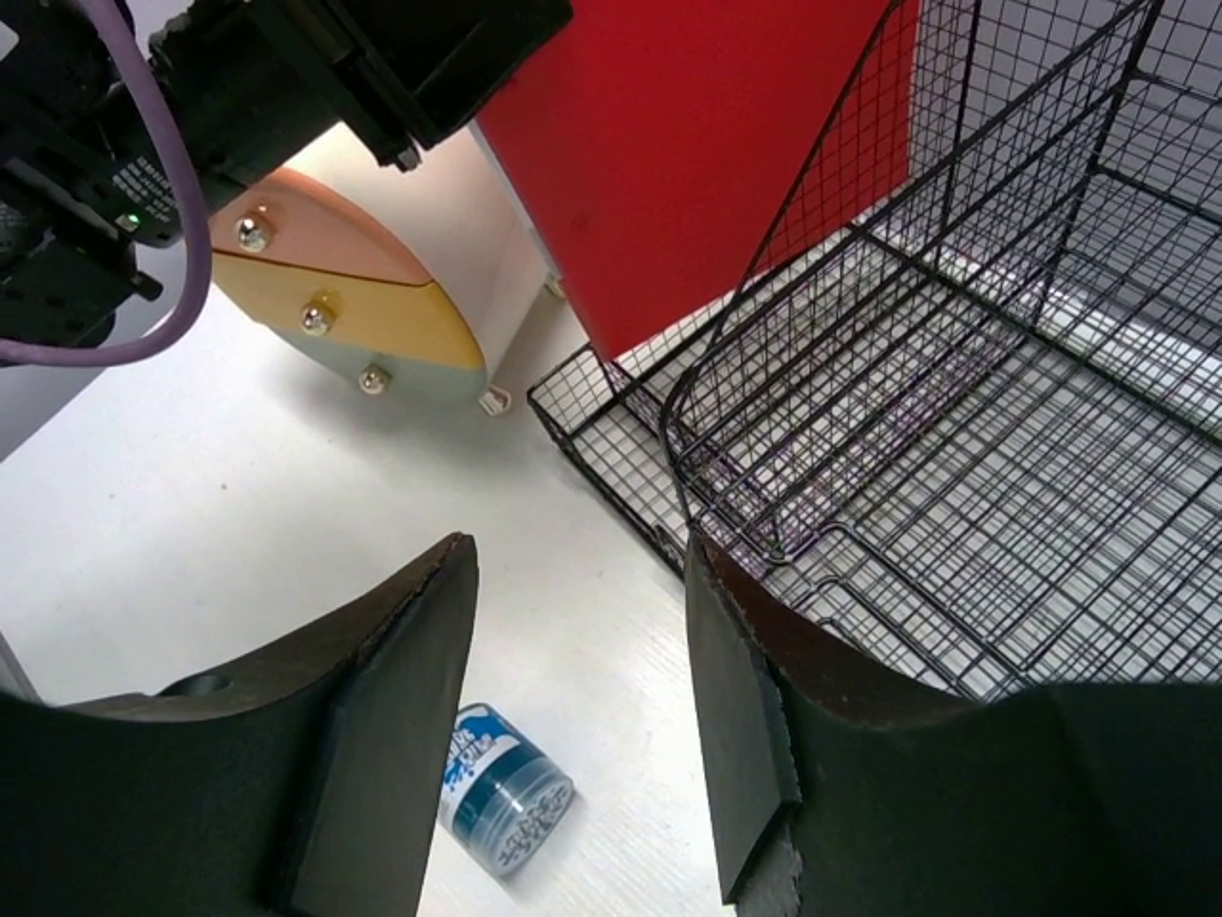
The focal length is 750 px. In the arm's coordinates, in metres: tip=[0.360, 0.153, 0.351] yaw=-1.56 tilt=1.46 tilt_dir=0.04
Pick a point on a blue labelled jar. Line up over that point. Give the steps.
Blue labelled jar: at (506, 793)
Where the gripper would land: (737, 806)
Offset right in the picture ≈ -0.117 m
Offset up in the picture ≈ 0.001 m
Picture right, in the arm's axes = (cos(yaw), sin(yaw)) = (cos(-1.56), sin(-1.56)) = (0.011, -1.000)
Picture up, in the arm's axes = (-sin(yaw), cos(yaw)) = (1.000, 0.011)
Move = offset right × picture right + offset up × picture up = -0.117 × (0.011, -1.000) + 0.001 × (1.000, 0.011) = (0.000, 0.117) m
New position = tip + move = (0.360, 0.153) + (0.000, 0.117) = (0.360, 0.270) m
Distance to move = √(0.000² + 0.117²) = 0.117 m
Already lined up (within 0.02 m)? 0.117 ≥ 0.02, so no
